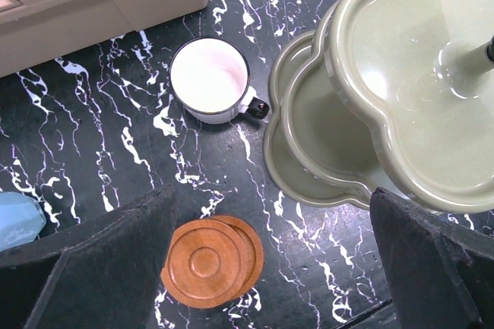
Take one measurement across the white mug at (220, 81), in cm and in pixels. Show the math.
Physical span: about 8.3 cm
Endpoints: (181, 101), (249, 68)
Apparent span = sqrt((249 - 181)^2 + (101 - 68)^2) = 76 px
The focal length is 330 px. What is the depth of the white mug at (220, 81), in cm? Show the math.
Distance = focal length * physical span / apparent span = 330 * 8.3 / 76 = 36.0 cm
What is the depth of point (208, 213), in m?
0.446
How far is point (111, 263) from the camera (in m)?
0.090
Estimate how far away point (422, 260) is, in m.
0.096
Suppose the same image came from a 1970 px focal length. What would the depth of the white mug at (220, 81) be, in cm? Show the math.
Distance = focal length * physical span / apparent span = 1970 * 8.3 / 76 = 215.1 cm
